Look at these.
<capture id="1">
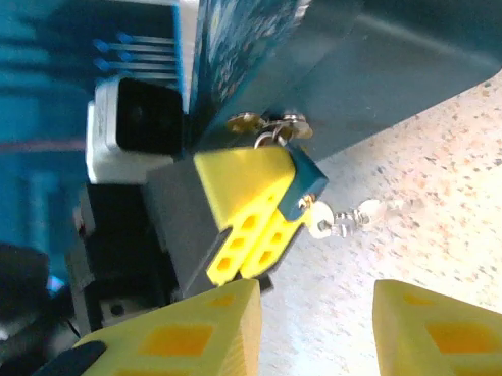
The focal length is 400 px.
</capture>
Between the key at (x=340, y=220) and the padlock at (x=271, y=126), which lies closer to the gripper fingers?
the key
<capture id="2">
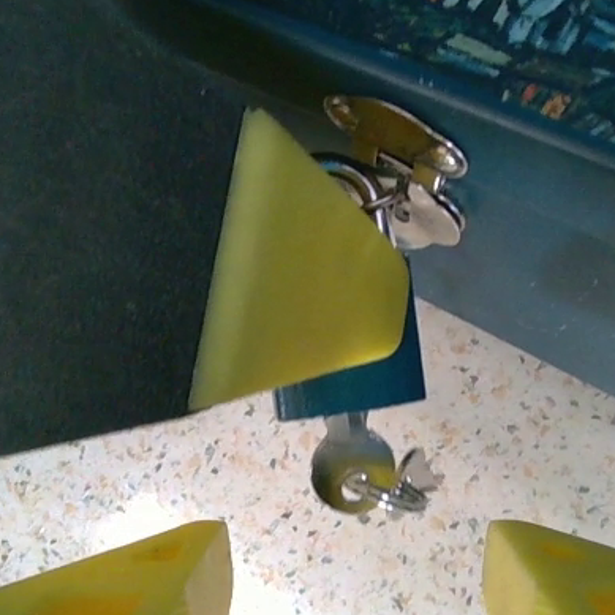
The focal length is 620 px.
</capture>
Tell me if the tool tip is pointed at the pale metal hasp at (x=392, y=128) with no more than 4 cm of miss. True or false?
false
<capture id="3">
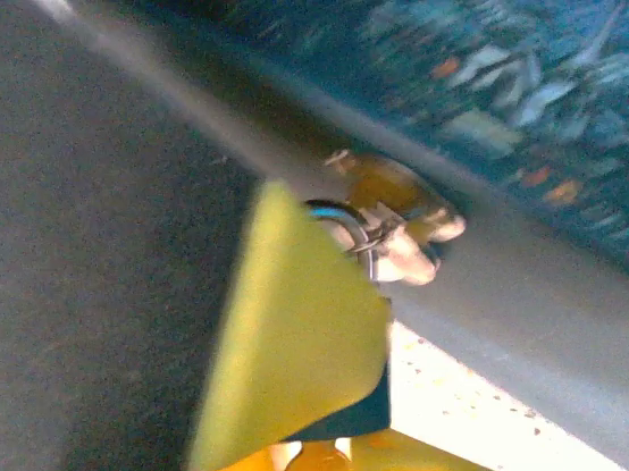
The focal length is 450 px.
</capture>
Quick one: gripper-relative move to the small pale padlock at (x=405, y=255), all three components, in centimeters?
right by 1.7 cm, up by 3.8 cm and forward by 1.1 cm
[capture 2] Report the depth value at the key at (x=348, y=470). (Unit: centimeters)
9.9 cm
